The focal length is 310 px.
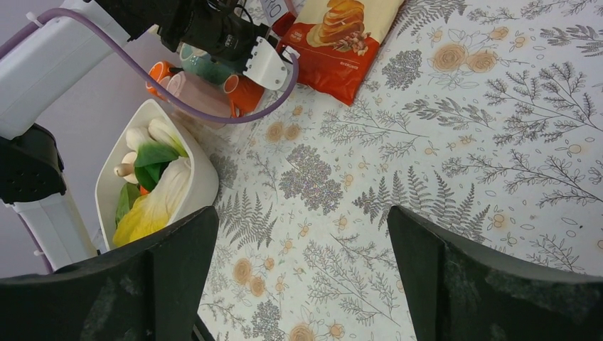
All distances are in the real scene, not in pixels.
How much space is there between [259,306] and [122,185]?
1.678 ft

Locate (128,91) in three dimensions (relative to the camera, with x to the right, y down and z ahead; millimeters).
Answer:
(-429, -202, 744)

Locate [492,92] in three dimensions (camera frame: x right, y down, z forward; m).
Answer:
(0.215, -0.093, 0.348)

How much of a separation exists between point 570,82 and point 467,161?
12.2cm

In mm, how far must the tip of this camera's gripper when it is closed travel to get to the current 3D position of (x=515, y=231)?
258

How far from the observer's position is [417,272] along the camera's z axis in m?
0.113

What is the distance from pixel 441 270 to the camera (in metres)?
0.092

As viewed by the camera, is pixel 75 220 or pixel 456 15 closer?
pixel 456 15

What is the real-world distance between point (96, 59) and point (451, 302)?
0.421m

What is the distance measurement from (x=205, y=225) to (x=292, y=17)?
532 mm

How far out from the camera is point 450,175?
34.9 cm

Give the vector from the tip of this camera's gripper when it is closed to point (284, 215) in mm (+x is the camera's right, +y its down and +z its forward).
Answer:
(-30, 46, 323)

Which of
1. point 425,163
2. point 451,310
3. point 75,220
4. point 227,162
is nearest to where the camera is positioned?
point 451,310

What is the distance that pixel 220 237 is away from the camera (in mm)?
540

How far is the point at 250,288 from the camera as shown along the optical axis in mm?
470

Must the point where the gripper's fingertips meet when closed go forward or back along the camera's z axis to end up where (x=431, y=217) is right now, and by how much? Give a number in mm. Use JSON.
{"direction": "forward", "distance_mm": 198}

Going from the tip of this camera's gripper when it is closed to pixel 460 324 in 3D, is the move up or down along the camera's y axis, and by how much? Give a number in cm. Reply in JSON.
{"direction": "down", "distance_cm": 2.2}

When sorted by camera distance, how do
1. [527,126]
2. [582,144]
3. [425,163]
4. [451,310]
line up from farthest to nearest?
1. [425,163]
2. [527,126]
3. [582,144]
4. [451,310]

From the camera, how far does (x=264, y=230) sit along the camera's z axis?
0.486m

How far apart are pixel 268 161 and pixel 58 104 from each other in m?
0.514

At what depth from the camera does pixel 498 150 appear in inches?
12.88

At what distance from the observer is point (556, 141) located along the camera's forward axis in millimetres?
300

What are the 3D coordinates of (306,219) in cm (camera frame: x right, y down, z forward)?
(0.2, 6.5, 44.7)

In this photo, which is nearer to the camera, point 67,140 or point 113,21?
point 113,21

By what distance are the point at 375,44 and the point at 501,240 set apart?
304 mm

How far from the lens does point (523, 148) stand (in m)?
0.314

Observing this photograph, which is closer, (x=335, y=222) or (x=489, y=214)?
(x=489, y=214)
